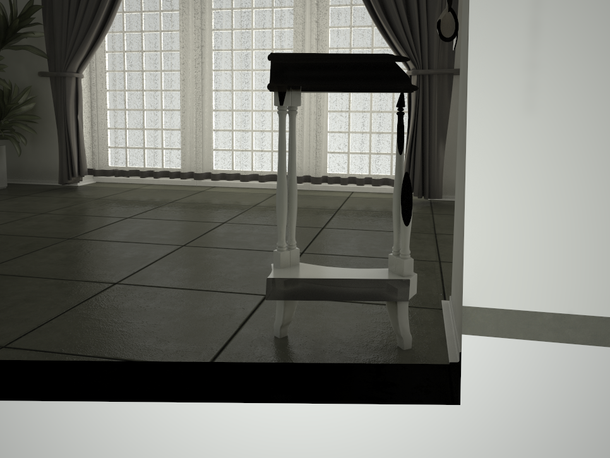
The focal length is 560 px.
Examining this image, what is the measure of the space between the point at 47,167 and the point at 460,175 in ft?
13.8

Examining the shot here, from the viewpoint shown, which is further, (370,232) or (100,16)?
(100,16)

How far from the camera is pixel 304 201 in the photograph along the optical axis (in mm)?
4085

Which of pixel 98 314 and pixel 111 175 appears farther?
pixel 111 175

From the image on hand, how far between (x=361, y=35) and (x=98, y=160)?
2399 mm

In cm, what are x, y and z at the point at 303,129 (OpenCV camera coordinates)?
(-1, -76, 423)

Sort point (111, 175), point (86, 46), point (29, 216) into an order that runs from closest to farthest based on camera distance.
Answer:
point (29, 216)
point (86, 46)
point (111, 175)

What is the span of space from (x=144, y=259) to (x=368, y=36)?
2.47 metres

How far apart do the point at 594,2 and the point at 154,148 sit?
3.53 metres

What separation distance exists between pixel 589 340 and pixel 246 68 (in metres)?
3.14

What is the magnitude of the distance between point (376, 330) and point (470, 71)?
2.86ft

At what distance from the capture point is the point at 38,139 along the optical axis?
4.79m

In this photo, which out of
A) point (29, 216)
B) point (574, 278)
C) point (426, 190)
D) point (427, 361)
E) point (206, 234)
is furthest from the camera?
point (426, 190)

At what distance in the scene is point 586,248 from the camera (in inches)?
71.1

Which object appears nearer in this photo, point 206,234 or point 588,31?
point 588,31

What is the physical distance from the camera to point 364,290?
157cm

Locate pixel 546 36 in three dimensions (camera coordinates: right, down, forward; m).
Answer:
(0.76, -0.60, 1.70)

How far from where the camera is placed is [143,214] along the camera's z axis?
3499 mm

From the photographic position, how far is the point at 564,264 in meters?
1.83

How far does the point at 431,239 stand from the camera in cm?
291

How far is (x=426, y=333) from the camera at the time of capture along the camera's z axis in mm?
1685

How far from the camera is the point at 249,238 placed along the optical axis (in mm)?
2875

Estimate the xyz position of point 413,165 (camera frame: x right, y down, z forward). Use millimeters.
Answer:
(765, -447, 3897)
